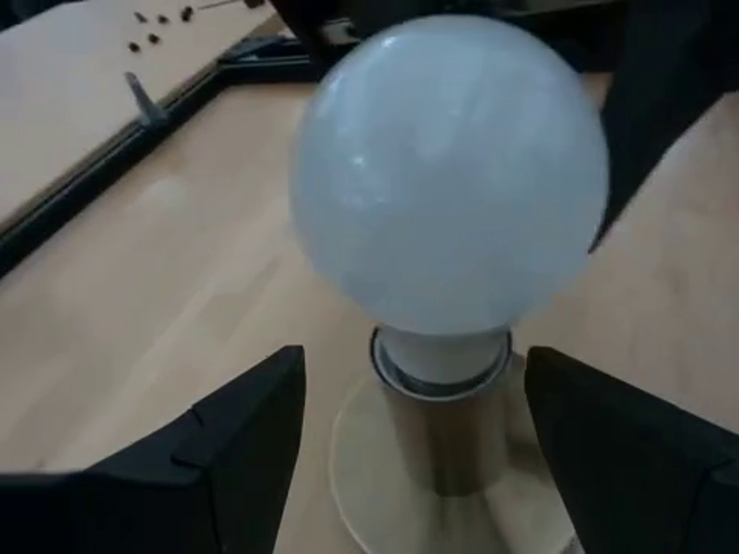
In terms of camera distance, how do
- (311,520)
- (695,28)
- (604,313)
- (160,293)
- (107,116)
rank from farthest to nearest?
(107,116)
(160,293)
(604,313)
(311,520)
(695,28)

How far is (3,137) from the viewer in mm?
568

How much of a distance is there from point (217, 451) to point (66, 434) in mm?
231

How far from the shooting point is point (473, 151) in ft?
0.275

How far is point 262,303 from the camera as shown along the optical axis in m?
0.285

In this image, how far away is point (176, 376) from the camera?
0.257 m

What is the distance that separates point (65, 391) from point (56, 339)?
0.047 m

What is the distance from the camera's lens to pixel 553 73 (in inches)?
3.50

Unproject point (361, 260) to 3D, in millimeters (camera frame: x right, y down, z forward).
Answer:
(-2, -3, 93)

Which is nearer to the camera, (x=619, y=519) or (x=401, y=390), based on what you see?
(x=619, y=519)

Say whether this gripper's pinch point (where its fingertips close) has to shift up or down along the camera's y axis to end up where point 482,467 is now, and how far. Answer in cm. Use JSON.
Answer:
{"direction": "down", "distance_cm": 4.6}

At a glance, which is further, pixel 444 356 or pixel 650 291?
pixel 650 291

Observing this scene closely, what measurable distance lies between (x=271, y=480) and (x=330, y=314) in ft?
0.618

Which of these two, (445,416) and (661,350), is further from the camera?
(661,350)

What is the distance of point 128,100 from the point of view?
0.572m

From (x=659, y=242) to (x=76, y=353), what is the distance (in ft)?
1.074

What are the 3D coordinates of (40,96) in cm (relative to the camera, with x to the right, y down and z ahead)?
(-43.7, -24.1, 65.9)

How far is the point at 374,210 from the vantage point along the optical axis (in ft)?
0.288

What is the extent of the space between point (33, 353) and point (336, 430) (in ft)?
0.660

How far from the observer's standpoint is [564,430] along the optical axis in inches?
3.50

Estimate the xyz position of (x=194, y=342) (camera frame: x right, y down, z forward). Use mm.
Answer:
(-96, 36, 273)

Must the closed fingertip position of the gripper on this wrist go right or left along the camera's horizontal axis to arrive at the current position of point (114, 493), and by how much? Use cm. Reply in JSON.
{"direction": "left", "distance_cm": 3.1}

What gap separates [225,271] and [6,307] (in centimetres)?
15.7

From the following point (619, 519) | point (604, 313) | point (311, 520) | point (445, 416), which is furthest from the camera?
point (604, 313)

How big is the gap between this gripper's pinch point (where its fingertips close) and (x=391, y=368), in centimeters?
3.1

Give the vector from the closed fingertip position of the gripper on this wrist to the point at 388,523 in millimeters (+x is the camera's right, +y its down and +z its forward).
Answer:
(-3, 72, 75)

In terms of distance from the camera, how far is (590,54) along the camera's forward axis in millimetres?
160
